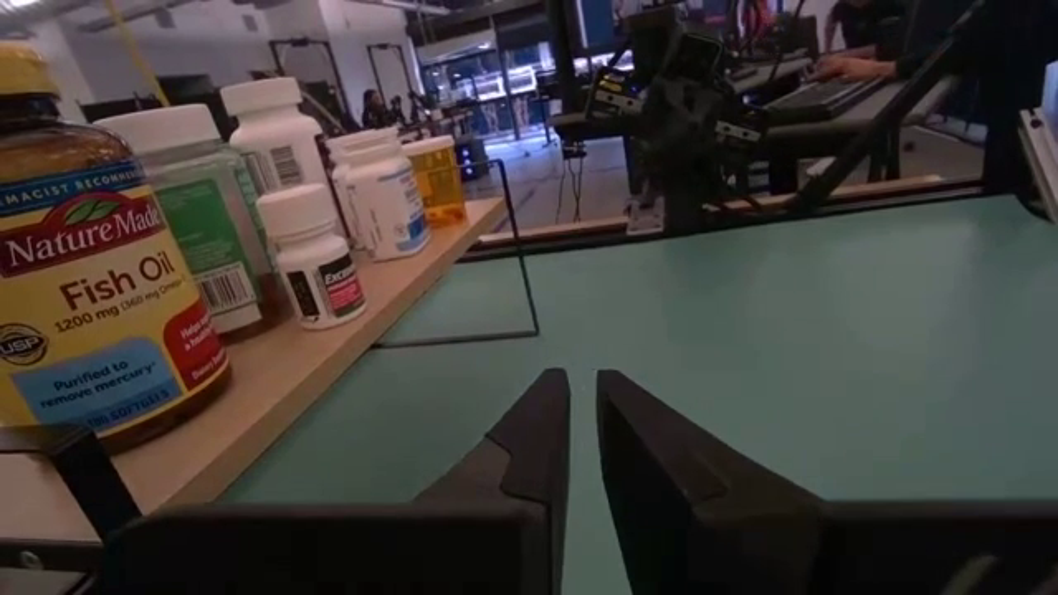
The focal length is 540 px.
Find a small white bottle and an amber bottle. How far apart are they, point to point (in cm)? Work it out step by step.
Small white bottle: pixel (314, 257), depth ≈ 25.9 cm
Amber bottle: pixel (91, 298), depth ≈ 17.2 cm
Offset across the image ≈ 4.3 cm
Depth offset = 25.9 − 17.2 = 8.7 cm
Distance = √(offset across the image² + depth offset²) = √(4.3² + 8.7²) = 9.7 cm
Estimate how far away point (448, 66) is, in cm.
491.4
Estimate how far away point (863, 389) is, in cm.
36.8
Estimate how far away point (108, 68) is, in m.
4.42
